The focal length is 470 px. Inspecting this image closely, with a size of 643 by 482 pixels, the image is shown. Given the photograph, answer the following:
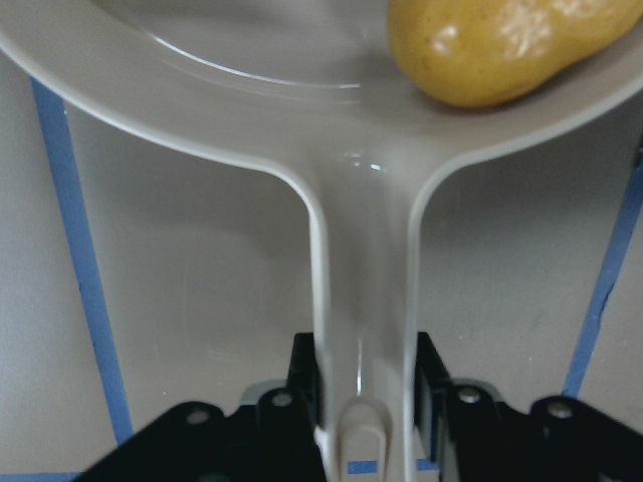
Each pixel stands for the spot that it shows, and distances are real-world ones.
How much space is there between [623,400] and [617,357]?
32 millimetres

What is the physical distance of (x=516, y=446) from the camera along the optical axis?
0.284 ft

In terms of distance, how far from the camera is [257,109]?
0.175 m

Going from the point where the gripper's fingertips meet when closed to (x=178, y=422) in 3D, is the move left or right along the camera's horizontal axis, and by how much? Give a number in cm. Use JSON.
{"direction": "left", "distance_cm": 4.4}

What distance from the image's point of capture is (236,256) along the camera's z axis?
205 millimetres

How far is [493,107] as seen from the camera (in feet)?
0.522

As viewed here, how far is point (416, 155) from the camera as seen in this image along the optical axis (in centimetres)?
14.9

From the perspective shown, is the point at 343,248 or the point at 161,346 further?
the point at 161,346

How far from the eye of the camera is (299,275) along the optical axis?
211mm

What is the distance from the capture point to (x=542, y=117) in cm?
14.0

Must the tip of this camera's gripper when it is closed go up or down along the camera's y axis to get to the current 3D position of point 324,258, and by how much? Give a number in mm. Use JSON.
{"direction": "up", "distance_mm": 33}

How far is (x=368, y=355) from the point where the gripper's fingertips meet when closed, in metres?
0.004

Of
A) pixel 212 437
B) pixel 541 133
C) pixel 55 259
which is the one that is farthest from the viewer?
pixel 55 259

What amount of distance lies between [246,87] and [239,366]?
0.131 metres

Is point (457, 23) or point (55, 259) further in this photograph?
point (55, 259)

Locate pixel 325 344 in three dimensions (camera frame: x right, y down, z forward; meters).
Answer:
(-0.002, 0.033, 0.147)

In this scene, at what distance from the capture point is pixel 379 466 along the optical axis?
0.162 metres

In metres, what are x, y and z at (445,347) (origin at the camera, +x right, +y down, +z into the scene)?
(0.058, 0.054, 0.235)

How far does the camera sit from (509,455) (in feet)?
0.265

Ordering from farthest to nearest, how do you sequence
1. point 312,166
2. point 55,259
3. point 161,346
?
point 161,346
point 55,259
point 312,166

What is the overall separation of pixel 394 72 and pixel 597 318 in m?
0.159

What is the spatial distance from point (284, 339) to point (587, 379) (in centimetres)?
16.3

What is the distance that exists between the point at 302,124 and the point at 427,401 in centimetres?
10.6

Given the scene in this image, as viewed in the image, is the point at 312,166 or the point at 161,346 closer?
the point at 312,166

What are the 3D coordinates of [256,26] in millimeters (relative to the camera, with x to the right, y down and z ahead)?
(-27, -78, 171)

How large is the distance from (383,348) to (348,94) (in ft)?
0.320

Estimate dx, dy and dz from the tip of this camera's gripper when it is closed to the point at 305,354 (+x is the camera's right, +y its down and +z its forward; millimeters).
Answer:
(-18, -5, -23)
